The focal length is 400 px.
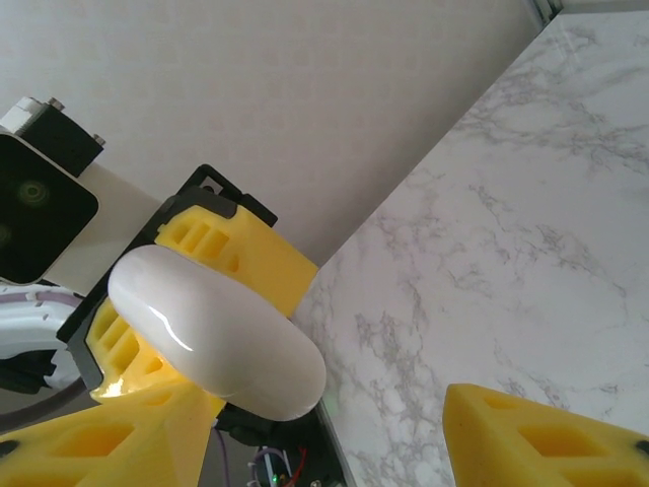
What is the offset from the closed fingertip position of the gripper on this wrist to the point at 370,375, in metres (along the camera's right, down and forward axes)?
(0.062, 0.139, 0.447)

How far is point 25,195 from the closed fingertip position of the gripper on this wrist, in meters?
0.121

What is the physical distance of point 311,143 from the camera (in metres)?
0.705

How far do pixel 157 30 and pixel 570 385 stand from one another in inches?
25.76

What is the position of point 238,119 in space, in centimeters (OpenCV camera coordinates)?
(-13.8, -20.5, 64.3)

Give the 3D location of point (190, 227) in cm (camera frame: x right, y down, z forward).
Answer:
(-4.4, -0.6, 13.1)

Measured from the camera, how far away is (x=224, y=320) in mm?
75

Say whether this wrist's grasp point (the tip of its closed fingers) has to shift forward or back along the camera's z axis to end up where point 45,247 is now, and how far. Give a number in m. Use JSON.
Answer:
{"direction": "forward", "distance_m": 0.048}

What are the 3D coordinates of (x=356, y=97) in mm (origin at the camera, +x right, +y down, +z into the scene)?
(55, -259, 695)

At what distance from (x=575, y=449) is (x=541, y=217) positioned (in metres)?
0.479

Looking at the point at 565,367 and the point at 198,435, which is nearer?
the point at 198,435

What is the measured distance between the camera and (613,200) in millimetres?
436

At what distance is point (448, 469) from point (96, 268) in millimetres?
394

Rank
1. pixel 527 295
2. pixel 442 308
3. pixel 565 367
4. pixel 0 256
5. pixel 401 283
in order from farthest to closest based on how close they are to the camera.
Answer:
pixel 401 283 > pixel 442 308 > pixel 527 295 > pixel 565 367 > pixel 0 256

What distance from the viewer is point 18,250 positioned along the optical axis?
135mm

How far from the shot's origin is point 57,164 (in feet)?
0.461

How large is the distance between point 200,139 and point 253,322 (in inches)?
24.36

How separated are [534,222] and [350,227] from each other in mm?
384

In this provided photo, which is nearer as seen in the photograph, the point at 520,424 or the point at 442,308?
the point at 520,424

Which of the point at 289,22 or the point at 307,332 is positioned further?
the point at 307,332

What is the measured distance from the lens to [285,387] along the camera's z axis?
0.080 m

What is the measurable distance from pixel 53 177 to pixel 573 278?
460 mm

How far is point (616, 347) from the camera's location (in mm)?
361

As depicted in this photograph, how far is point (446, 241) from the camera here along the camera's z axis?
1.882 ft

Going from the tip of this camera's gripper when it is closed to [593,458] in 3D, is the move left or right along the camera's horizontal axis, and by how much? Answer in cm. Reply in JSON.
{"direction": "right", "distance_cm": 4.0}

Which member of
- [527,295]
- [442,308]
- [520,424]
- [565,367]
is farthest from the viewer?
[442,308]

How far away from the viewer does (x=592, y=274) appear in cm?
40.9
